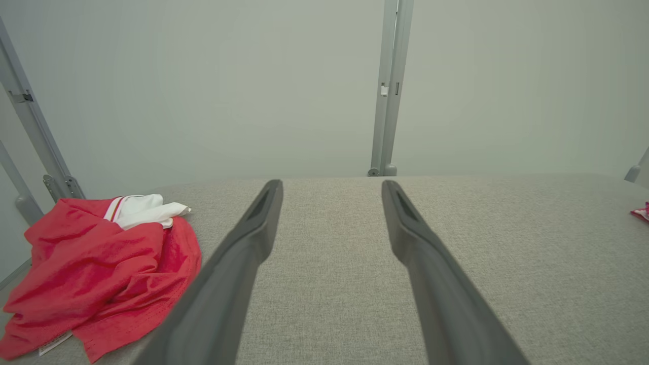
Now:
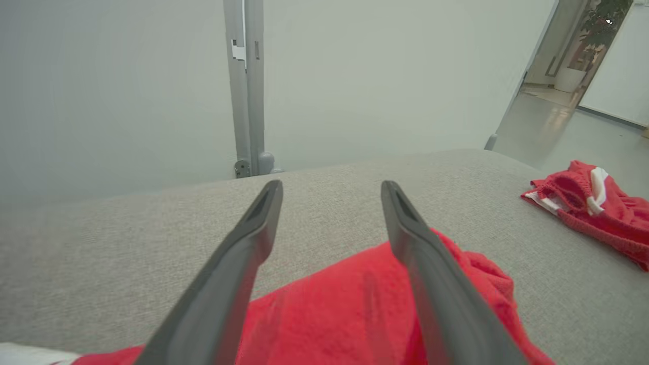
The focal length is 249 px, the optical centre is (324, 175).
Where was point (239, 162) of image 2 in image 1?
[371, 170]
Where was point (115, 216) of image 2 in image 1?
[329, 185]
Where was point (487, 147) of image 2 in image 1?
[627, 177]
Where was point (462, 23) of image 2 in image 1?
[591, 54]
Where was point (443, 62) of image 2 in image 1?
[571, 91]
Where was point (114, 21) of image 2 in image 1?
[313, 74]
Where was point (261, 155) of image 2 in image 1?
[388, 166]
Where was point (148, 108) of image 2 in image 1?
[321, 128]
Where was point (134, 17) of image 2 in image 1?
[324, 72]
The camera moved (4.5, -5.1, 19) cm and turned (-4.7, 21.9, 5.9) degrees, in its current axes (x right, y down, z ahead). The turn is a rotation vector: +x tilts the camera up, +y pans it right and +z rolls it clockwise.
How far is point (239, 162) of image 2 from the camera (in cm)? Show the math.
In image 1: (371, 170)
Lens distortion: small
Corrected for the turn = (371, 170) rotated by (4.7, -21.9, -5.9) degrees = (273, 149)
Shift in x = 273 - 239 = 34 px
Pixels from centre = 273 - 324 = -51 px
Depth = (focal length × move right - pixels from centre × move ahead) / shift = (249 × 4.5 - (-51) × 19) / 34 = (1120.5 - (-969)) / 34 = 2089.5 / 34 = 61.5 cm
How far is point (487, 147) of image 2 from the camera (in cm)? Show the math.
In image 1: (627, 177)
Lens distortion: too large to triangulate
Depth by eye ≈ 102.9 cm
